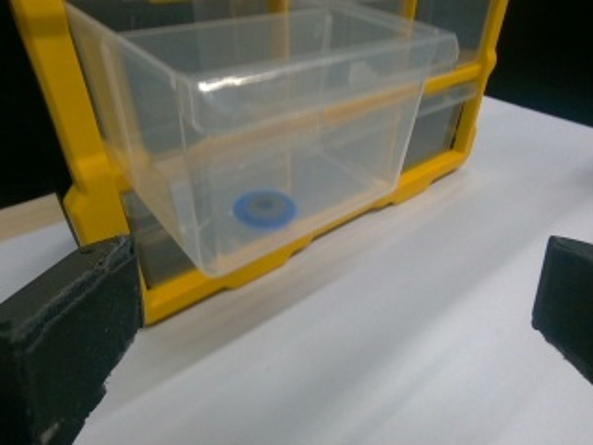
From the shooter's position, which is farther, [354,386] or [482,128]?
[482,128]

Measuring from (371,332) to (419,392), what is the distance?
50mm

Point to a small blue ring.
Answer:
[264,208]

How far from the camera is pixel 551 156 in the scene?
19.68 inches

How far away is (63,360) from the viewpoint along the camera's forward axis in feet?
0.205

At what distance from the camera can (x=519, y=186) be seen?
1.454 feet

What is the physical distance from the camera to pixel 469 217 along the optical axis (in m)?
0.393

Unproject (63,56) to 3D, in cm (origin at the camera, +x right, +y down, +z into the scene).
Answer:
(-9.8, -7.0, 17.0)

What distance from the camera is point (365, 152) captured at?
183 mm

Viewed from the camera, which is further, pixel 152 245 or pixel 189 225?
pixel 152 245

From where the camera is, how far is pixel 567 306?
3.20 inches

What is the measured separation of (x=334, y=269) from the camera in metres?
0.331

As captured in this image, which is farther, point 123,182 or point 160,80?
point 123,182

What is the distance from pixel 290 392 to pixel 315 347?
0.120 ft

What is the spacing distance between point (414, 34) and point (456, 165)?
1.009ft

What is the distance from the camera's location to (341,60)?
131 millimetres

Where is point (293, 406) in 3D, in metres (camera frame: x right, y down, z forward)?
(-0.002, 0.109, 0.237)

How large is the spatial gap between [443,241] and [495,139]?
0.258 metres
